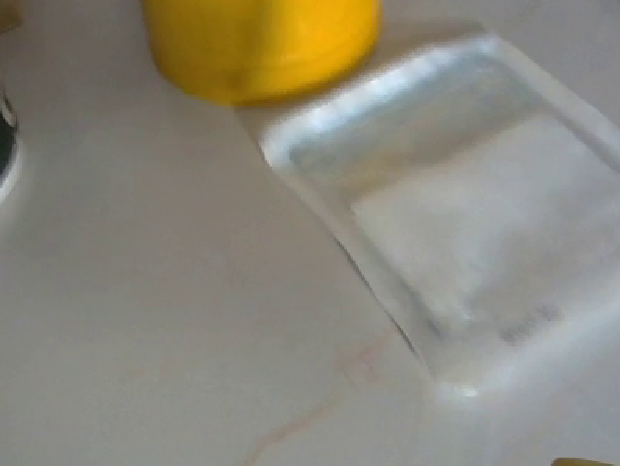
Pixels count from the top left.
How far are the spot at pixel x=52, y=268 and the spot at pixel x=144, y=174 from each other (mm)?
roughly 45 mm
How far are the spot at pixel x=164, y=39 and the spot at pixel x=430, y=233 from each other (mm)?
roughly 111 mm
How far are the spot at pixel x=100, y=254 and the spot at pixel x=444, y=124 from each other (mm)?
roughly 119 mm
The spot at pixel x=520, y=57 is how far from the camera (mm)?
Approximately 223 mm.
Tell me the distance from the viewpoint to the spot at pixel x=444, y=124. Use mm.
It's roughly 209 mm from the lens.
What is the depth value of the spot at pixel x=164, y=39 (mm)?
Roughly 211 mm from the viewpoint.
Can you tell how far the spot at pixel x=52, y=268 is from the camera (mm)?
The spot at pixel x=52, y=268 sits about 186 mm away.
